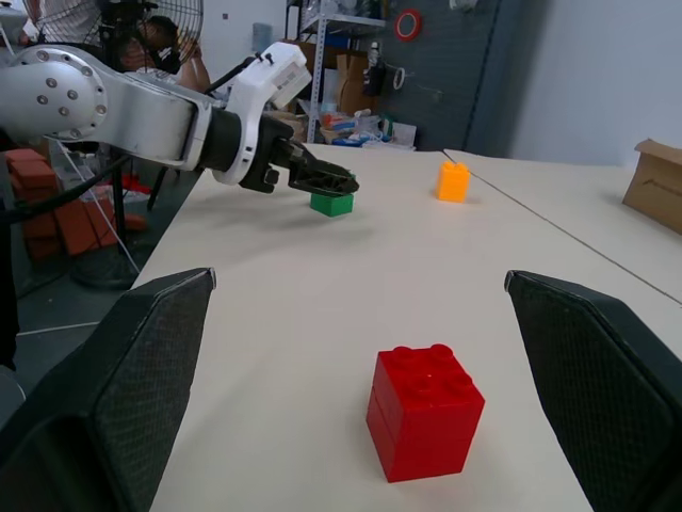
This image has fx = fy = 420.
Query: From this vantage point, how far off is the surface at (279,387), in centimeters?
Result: 19.6 centimeters.
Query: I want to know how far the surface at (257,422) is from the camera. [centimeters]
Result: 17.7 centimeters.
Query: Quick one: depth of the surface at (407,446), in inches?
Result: 5.9 inches.
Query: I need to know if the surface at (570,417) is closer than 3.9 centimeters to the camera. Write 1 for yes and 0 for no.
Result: 0
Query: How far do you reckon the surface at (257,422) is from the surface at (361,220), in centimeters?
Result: 25.8 centimeters.
